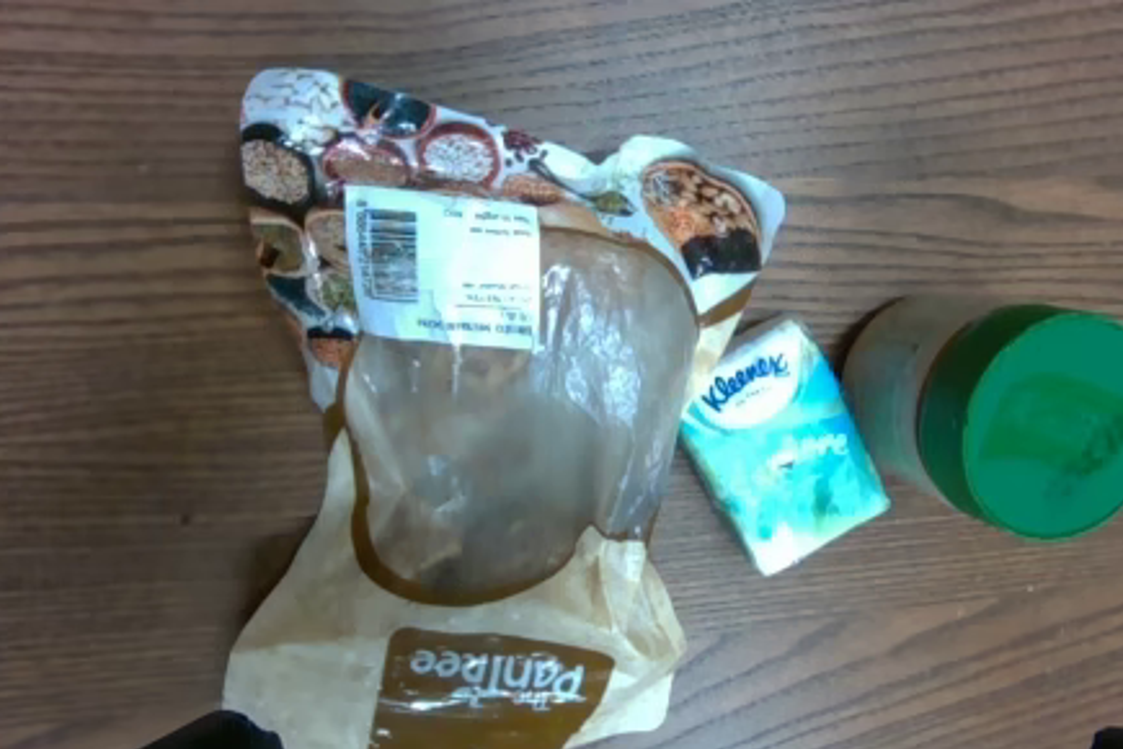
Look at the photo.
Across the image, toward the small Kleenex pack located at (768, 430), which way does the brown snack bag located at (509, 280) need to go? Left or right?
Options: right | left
right
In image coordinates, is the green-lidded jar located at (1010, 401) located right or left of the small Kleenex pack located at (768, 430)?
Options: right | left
right
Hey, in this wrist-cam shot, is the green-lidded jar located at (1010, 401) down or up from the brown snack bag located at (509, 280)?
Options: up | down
down
